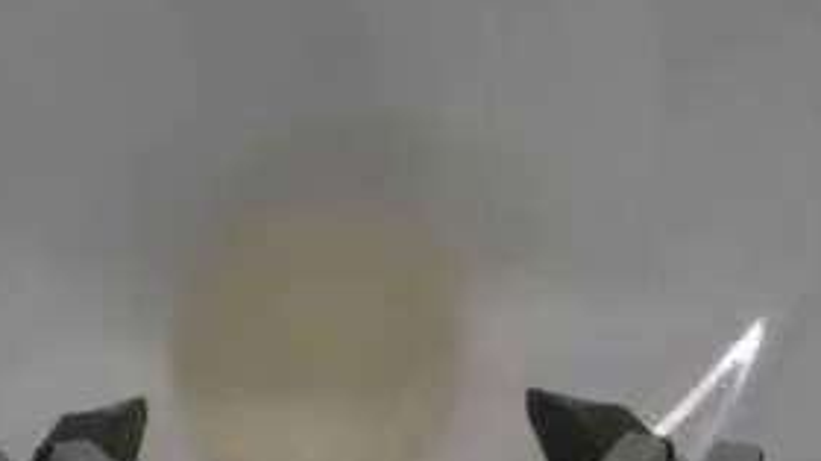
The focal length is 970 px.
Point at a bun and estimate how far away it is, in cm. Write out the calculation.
Position in the image: (324, 339)
Edges: (168, 352), (458, 352)
Size in pixels = 458 - 168 = 290 px
Physical size ~ 8.4 cm
Distance = focal length * physical size / size in pixels = 970 * 8.4 / 290 = 28.1 cm
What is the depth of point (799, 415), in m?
0.312
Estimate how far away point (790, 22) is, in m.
0.280
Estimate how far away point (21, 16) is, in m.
0.246
